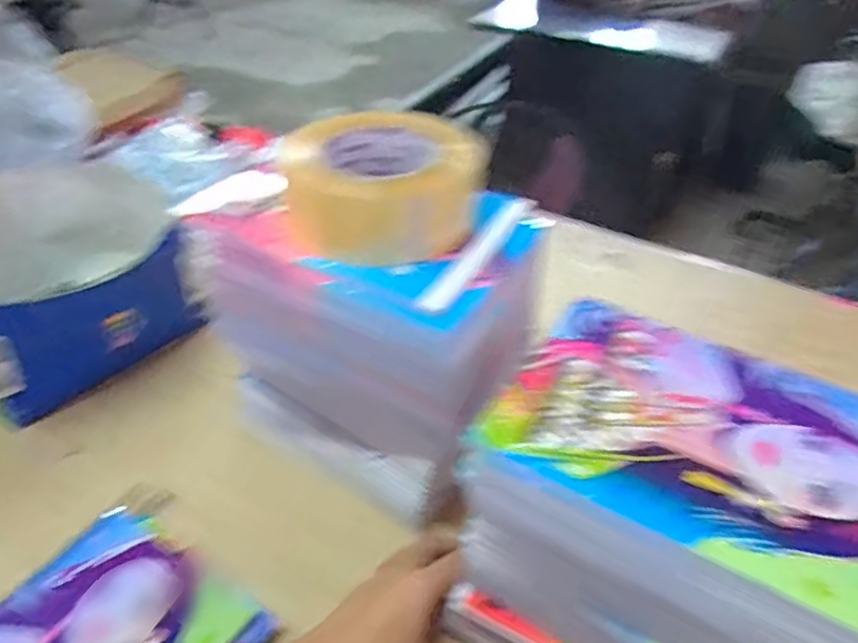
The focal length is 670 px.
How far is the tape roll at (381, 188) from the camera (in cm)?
45.0
